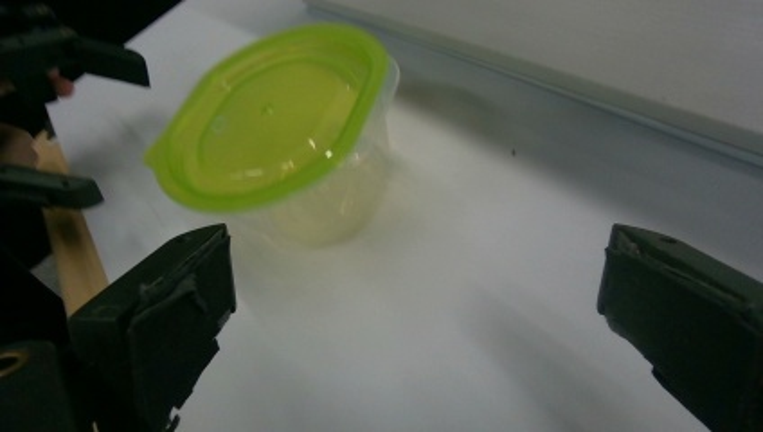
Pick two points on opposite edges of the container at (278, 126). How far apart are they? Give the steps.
Physical span ≈ 10.1 cm
Edges: (194, 87), (389, 162)
Apparent span = √((389 − 194)² + (162 − 87)²) = 209 px
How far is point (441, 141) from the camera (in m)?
0.20
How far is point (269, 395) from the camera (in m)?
0.16
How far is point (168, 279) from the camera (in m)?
0.07
